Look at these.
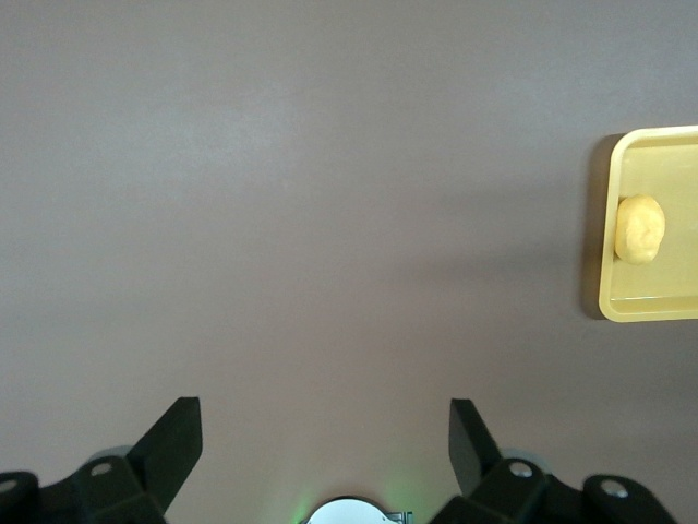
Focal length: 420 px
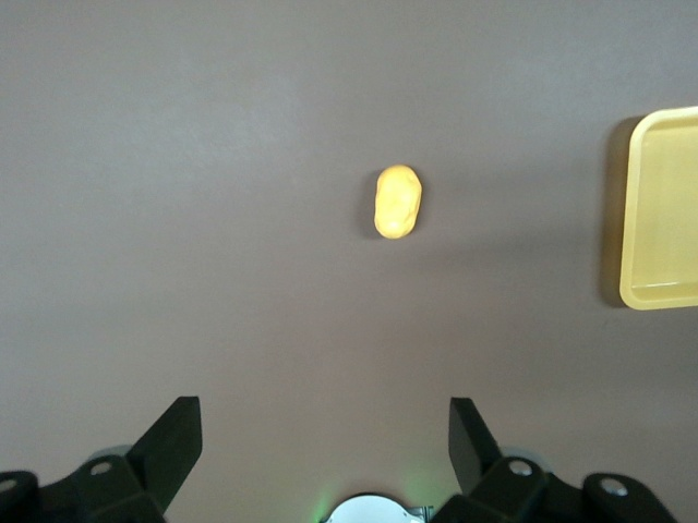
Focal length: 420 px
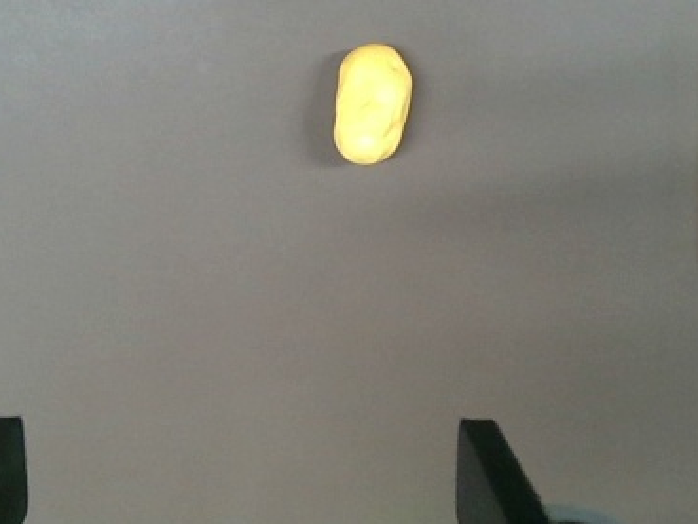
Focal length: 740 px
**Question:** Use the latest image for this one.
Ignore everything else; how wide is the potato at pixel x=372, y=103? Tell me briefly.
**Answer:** Somewhere near 0.058 m.

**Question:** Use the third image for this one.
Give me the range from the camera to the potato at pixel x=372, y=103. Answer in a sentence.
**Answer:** That's 0.550 m.

